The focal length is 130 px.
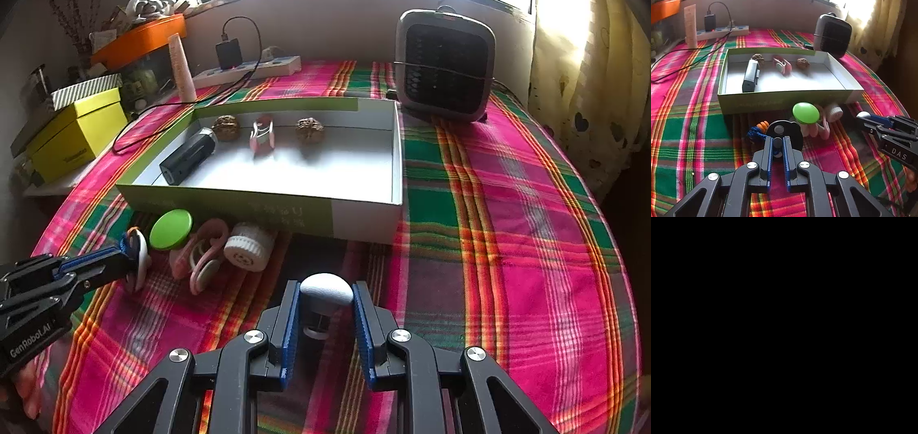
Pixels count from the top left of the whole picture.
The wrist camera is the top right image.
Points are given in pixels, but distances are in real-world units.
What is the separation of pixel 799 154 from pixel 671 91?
241mm

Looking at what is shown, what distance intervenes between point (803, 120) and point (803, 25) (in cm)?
63.4

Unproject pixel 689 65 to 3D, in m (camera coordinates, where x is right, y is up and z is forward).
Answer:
(-0.211, 0.096, 0.209)

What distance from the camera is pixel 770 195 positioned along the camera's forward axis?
0.339ft

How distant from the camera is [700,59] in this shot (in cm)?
23.4

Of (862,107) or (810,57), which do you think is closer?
(862,107)

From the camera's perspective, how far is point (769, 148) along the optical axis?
9.8cm

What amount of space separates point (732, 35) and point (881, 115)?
50.8 centimetres

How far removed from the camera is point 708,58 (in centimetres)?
24.9

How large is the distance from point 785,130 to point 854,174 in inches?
4.35

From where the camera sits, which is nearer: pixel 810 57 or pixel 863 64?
pixel 810 57

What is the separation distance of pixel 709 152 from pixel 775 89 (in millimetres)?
138

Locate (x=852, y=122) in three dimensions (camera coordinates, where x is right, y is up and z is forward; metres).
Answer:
(0.115, -0.023, 0.191)

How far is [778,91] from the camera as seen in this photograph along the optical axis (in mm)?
146

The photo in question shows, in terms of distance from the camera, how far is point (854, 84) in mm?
221

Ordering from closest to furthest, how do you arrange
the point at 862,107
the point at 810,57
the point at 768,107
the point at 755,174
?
the point at 755,174
the point at 768,107
the point at 862,107
the point at 810,57

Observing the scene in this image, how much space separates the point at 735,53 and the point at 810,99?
0.578 ft

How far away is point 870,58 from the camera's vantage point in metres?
0.680

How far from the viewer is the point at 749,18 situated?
46.4 centimetres

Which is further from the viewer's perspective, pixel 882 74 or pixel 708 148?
pixel 882 74

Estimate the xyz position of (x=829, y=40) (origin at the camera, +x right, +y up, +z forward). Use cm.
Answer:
(13.7, 19.9, 31.6)

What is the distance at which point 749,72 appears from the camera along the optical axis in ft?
0.590

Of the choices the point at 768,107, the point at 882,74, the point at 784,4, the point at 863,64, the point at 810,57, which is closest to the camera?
the point at 768,107
